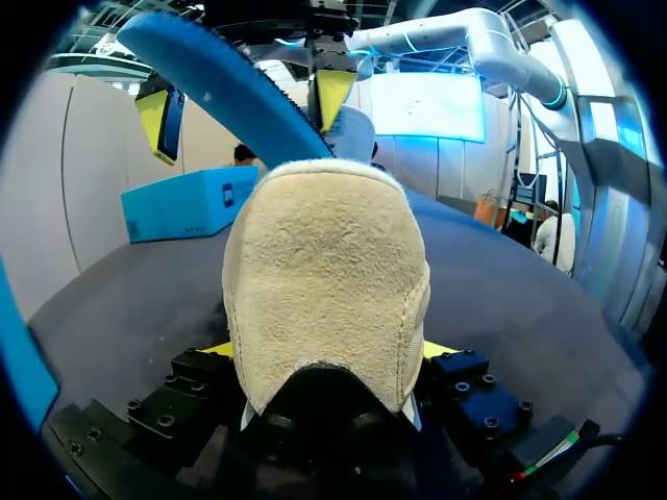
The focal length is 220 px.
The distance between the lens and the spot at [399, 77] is 1457 mm.
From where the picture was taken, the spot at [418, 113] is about 1543 mm away.
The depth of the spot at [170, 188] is 362 mm.
